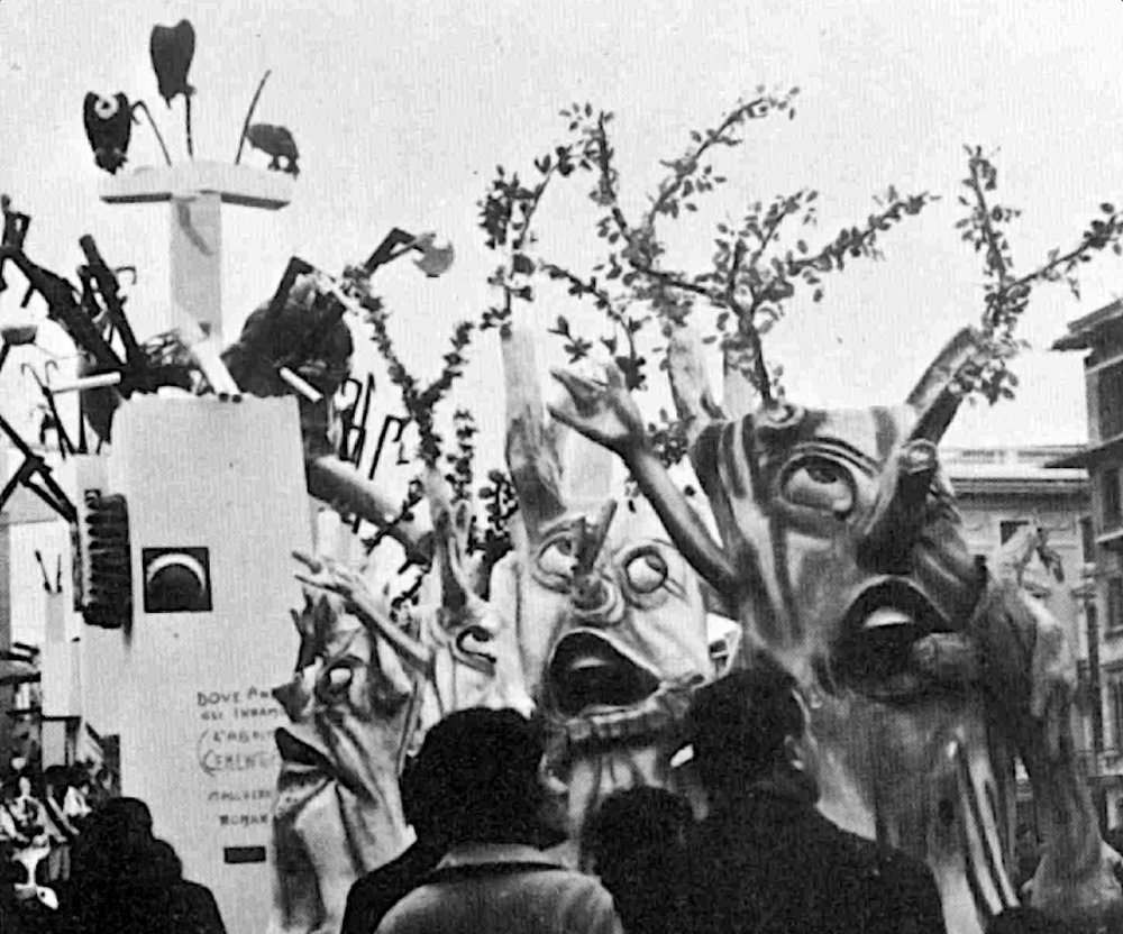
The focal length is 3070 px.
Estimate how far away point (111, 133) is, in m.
6.754
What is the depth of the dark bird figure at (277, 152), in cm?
671.5
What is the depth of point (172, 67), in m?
6.609
